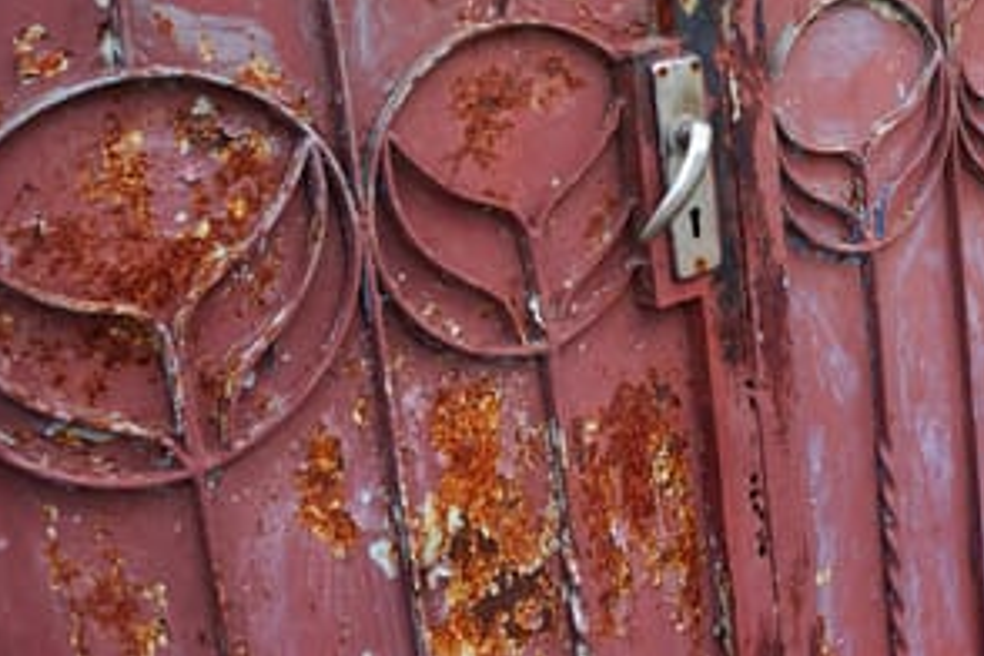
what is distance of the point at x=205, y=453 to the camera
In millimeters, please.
~1433 mm
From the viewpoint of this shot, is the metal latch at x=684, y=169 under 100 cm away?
no
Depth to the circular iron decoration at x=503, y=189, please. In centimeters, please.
~160.3 cm
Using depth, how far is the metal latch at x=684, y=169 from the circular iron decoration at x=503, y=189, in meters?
~0.172 m
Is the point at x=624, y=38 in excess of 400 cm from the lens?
no
